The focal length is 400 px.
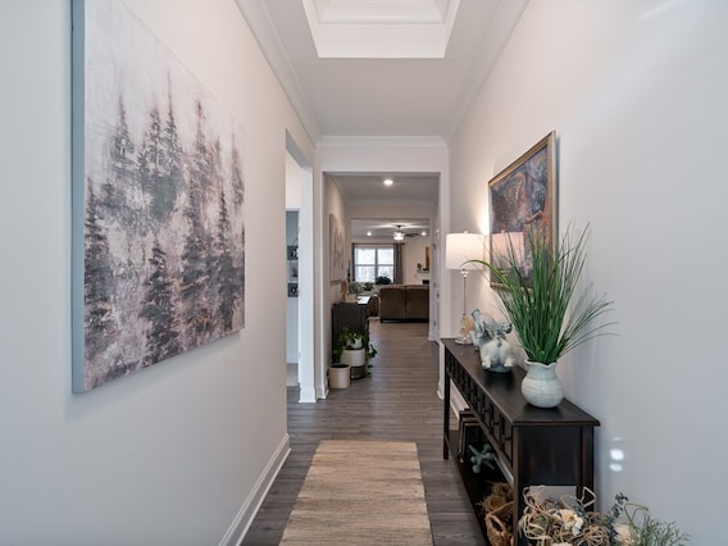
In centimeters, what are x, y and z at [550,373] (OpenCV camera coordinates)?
(65, 35, 136)

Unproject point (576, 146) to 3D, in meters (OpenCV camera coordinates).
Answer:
(0.78, -0.47, 1.43)

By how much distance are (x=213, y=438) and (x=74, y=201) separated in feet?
3.82

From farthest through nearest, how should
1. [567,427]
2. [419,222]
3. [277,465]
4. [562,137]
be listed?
[419,222] → [277,465] → [562,137] → [567,427]

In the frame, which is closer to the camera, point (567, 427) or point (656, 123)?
point (656, 123)

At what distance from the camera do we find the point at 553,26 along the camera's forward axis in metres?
1.62

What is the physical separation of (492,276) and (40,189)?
212cm

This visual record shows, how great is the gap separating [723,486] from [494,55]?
2.35 meters

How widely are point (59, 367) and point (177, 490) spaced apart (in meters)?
0.74

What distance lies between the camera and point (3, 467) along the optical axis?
0.76 metres

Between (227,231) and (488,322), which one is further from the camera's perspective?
(488,322)

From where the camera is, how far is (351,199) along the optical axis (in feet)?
24.1

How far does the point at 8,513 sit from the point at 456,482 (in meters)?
2.33

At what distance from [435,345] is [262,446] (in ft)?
16.6

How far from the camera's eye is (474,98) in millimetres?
2956

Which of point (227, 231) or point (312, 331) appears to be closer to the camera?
point (227, 231)

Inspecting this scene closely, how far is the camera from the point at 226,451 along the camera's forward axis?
1.84 meters

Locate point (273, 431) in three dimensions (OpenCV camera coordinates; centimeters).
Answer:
(-59, 104, 263)

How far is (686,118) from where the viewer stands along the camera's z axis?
0.90m

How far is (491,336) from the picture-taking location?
2103 millimetres

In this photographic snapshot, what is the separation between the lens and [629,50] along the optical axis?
43.8 inches

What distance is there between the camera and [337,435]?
327 cm

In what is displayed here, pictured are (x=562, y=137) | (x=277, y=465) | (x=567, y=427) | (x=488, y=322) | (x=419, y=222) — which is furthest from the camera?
(x=419, y=222)
